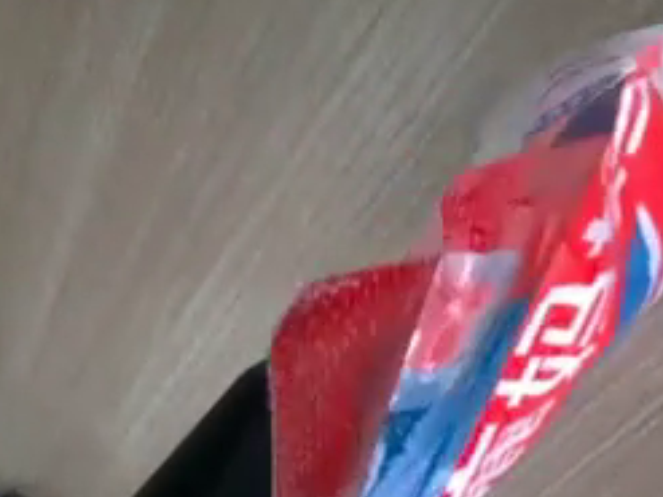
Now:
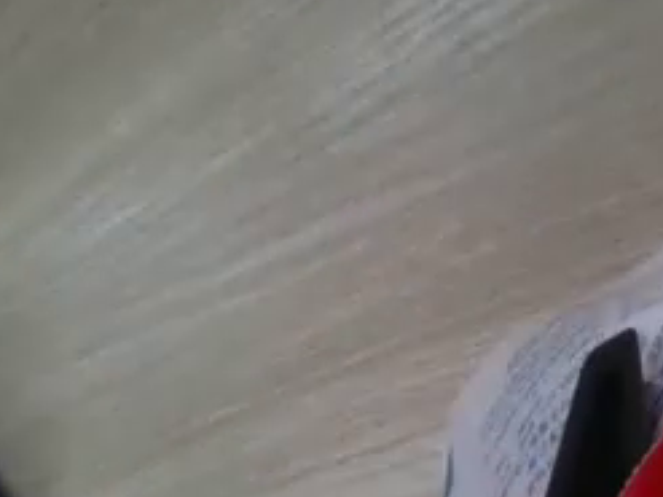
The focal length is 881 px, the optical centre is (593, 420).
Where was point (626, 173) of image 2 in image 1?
[407, 107]
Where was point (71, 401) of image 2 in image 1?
[131, 481]
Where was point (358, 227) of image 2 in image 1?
[253, 243]
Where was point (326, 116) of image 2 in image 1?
[192, 168]
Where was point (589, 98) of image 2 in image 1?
[353, 62]
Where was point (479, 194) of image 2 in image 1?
[318, 176]
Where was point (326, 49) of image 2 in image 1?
[167, 116]
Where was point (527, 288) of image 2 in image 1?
[386, 234]
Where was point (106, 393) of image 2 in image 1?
[151, 462]
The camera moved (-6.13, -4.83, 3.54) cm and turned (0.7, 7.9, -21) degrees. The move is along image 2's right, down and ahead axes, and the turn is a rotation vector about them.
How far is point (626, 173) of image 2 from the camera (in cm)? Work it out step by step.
Match in image 1: (407, 107)
Lens distortion: small
With the camera's turn undone = (407, 107) rotated by (-0.7, -7.9, 21) degrees = (408, 40)
Disparity in x = 408 − 626 = -218 px
Pixels from centre = 408 − 593 = -185 px
Depth = (focal length × move right − pixels from centre × move ahead) / disparity = (881 × (-6.13) − (-185) × 3.54) / (-218) = (-5400.53 − (-654.9)) / (-218) = -4745.63 / (-218) = 21.8 cm
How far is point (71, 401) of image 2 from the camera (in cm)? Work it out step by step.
Match in image 1: (131, 481)
Lens distortion: small
With the camera's turn undone = (131, 481) rotated by (-0.7, -7.9, 21) degrees = (-26, 289)
Disparity in y = 289 − 401 = -112 px
Pixels from centre = 289 − 420 = -131 px
Depth = (focal length × move down − pixels from centre × move ahead) / disparity = (881 × (-4.83) − (-131) × 3.54) / (-112) = (-4255.23 − (-463.74)) / (-112) = -3791.49 / (-112) = 33.9 cm
